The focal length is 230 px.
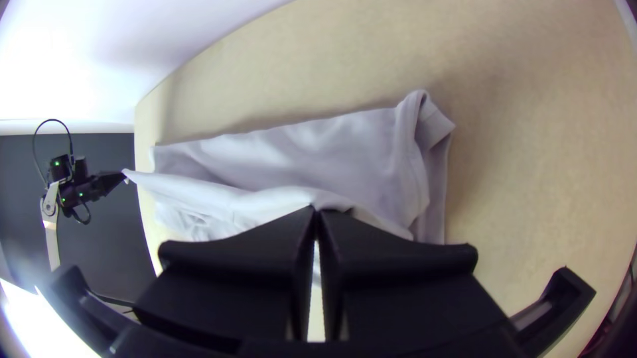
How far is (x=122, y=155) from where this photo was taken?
121.1cm

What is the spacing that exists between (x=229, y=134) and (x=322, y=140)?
0.455ft

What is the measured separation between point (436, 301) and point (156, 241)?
2.599 ft

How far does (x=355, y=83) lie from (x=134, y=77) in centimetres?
55.2

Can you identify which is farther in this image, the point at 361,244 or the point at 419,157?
the point at 419,157

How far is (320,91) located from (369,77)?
52 millimetres

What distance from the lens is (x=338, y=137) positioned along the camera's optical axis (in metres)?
0.20

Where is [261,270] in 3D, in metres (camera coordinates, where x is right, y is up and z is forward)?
(-0.010, -0.022, 0.036)

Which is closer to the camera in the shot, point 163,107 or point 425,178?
point 425,178

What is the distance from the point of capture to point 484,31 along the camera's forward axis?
0.446ft

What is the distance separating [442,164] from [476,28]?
12.4 cm

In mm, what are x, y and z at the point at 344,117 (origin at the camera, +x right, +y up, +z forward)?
(23, 30, 198)

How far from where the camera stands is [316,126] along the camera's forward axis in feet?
0.70

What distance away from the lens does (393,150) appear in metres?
0.17

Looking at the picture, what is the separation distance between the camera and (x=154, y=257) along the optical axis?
599mm

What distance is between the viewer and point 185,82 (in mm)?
380

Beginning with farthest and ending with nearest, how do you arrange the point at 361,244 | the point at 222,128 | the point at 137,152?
the point at 137,152
the point at 222,128
the point at 361,244

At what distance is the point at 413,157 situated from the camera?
161 mm

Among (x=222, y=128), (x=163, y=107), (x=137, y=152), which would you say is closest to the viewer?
(x=222, y=128)

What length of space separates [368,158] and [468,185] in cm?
8.9

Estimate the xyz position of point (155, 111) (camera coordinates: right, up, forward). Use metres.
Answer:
(-0.420, 0.105, 0.477)

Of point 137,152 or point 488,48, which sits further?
point 137,152

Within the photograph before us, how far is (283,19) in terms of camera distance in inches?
9.72
